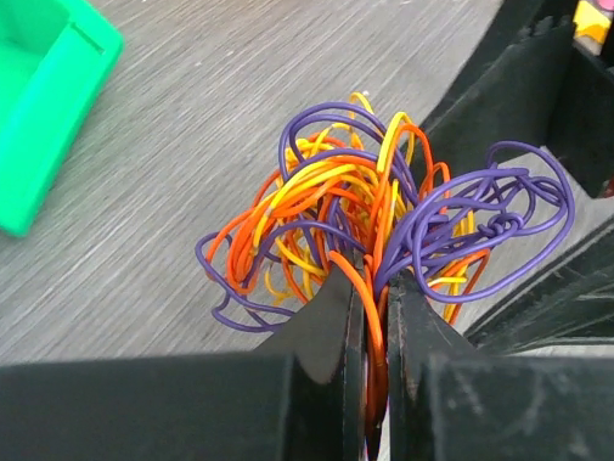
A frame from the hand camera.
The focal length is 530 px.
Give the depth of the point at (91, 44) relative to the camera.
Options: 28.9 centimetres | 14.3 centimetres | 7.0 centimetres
28.9 centimetres
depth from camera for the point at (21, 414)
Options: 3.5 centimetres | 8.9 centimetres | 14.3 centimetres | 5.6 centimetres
3.5 centimetres
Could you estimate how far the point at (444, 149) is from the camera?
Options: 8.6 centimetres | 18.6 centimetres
18.6 centimetres
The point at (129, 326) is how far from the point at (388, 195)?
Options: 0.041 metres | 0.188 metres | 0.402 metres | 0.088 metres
0.188 metres
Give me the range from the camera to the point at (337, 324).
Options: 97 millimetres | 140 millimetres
97 millimetres
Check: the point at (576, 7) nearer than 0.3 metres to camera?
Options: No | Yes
Yes
